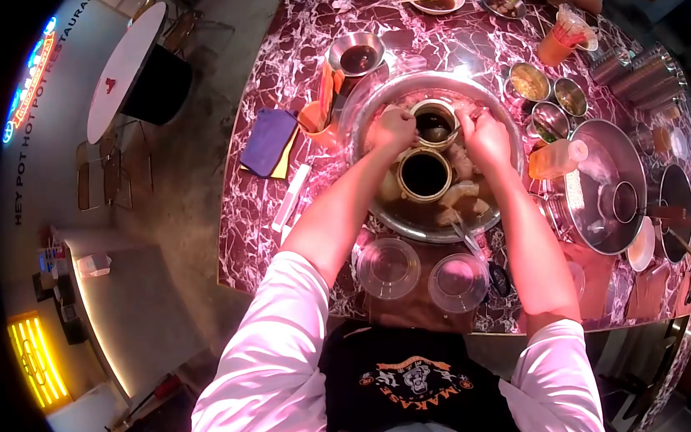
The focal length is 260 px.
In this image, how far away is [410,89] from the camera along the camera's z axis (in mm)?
625

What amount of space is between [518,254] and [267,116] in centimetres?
67.5

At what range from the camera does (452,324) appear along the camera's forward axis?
1.814ft

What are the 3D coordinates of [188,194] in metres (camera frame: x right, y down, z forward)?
(-1.257, -0.172, 1.751)

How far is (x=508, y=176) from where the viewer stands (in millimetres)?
333

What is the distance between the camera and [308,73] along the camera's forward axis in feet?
2.135

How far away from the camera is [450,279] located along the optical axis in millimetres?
562

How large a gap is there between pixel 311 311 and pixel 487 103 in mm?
640

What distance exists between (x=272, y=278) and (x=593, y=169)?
827 millimetres

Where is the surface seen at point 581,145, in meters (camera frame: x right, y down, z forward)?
(0.420, -0.137, 0.304)

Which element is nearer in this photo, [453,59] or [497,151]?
[497,151]

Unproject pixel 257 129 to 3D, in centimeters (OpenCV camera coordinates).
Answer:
(-25.6, -24.1, 66.5)

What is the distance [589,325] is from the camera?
0.425m

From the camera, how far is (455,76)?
558 mm

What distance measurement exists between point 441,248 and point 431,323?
190mm

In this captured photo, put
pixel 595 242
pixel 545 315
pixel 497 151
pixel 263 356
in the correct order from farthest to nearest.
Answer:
pixel 595 242, pixel 497 151, pixel 545 315, pixel 263 356

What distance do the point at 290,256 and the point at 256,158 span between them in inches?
17.32

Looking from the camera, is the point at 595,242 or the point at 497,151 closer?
the point at 497,151

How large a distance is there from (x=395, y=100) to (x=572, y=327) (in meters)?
0.646

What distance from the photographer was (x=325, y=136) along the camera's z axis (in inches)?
24.84

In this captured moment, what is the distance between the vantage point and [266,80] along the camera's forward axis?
26.97 inches

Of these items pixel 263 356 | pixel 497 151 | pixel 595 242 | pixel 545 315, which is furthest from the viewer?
pixel 595 242
